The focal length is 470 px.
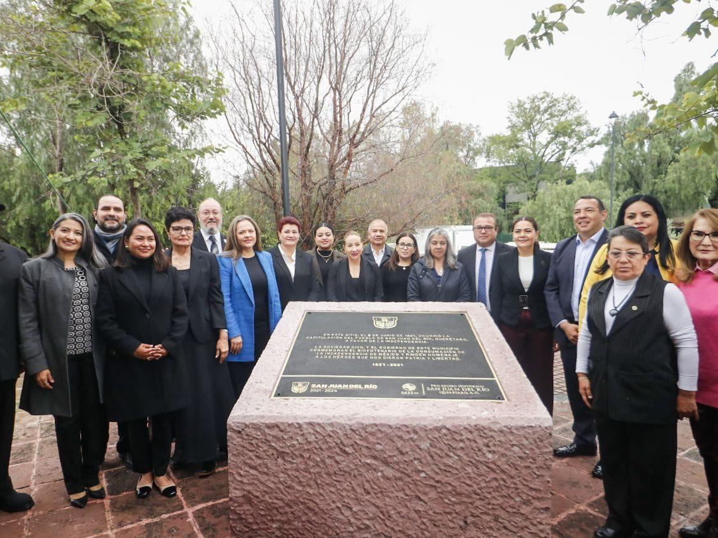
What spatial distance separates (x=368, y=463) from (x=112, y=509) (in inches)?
83.5

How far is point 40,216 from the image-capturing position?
12508 millimetres

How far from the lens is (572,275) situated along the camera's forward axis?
12.3 feet

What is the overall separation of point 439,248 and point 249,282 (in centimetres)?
174

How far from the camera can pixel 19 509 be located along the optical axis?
10.4 ft

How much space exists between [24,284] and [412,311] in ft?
8.53

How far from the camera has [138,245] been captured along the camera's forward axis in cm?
318

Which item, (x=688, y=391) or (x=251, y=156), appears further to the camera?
(x=251, y=156)

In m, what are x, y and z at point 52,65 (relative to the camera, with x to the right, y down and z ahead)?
(-3.96, -2.62, 6.01)

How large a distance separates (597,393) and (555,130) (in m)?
39.7

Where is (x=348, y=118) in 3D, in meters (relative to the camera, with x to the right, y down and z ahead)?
(-0.20, -2.84, 8.80)

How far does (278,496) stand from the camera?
7.13 ft

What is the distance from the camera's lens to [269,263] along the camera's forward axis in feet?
13.4

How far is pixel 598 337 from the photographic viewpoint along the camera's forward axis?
8.83ft

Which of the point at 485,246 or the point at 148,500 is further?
the point at 485,246

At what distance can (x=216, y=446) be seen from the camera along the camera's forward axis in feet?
12.1

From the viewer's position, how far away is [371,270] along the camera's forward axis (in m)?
4.63

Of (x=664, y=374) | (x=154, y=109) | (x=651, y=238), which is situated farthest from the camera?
(x=154, y=109)

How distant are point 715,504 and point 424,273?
256 cm

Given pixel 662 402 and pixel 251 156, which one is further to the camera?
pixel 251 156

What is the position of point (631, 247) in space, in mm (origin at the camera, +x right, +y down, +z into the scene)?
(1493, -118, 2578)

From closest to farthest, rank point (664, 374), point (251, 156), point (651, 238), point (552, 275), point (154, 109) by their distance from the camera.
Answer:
1. point (664, 374)
2. point (651, 238)
3. point (552, 275)
4. point (154, 109)
5. point (251, 156)

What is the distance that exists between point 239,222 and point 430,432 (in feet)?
8.58
